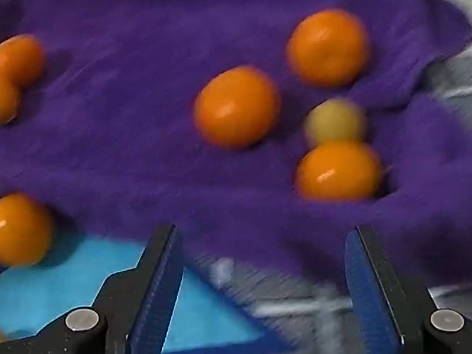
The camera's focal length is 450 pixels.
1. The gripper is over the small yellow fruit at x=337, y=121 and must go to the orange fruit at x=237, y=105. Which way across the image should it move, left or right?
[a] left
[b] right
[a]
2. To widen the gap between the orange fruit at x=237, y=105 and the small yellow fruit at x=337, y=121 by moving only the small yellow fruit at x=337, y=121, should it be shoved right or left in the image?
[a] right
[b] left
[a]
